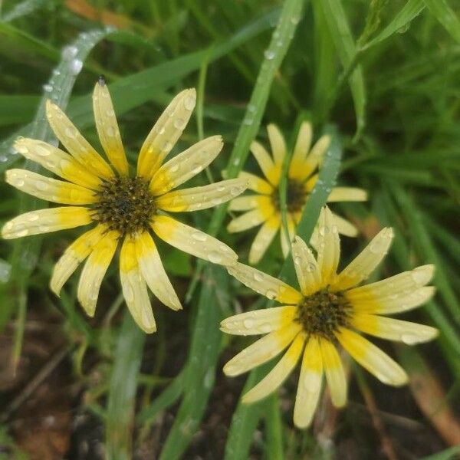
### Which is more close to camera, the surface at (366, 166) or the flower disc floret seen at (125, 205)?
The flower disc floret seen at (125, 205).

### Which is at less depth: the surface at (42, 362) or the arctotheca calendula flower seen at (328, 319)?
The arctotheca calendula flower seen at (328, 319).

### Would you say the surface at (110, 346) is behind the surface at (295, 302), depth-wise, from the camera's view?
Yes.

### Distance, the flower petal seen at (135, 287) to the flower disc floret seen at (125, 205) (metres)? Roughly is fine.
~0.02 metres.

